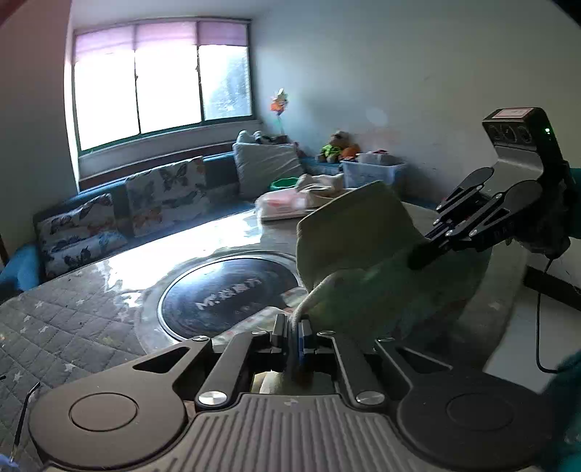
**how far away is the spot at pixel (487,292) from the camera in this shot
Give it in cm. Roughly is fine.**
Maybe 35 centimeters.

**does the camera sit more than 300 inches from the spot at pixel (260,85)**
No

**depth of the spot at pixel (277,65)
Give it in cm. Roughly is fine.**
Depth: 237 centimeters.

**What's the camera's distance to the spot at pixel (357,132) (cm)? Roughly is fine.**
It's roughly 203 centimeters from the lens.

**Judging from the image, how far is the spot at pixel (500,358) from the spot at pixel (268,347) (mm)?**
Somewhere around 302 millimeters.

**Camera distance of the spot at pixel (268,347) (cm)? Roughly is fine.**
About 11 centimeters from the camera.

